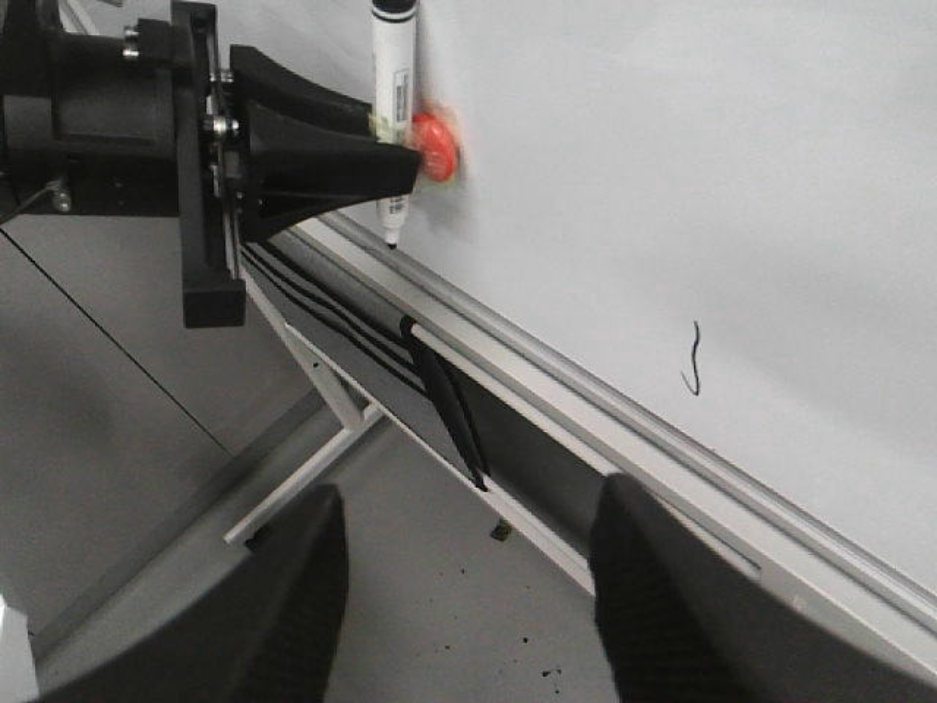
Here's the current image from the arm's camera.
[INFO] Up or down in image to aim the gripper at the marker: Up
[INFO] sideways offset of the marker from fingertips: 2.7 cm to the left
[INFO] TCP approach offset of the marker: 17.5 cm
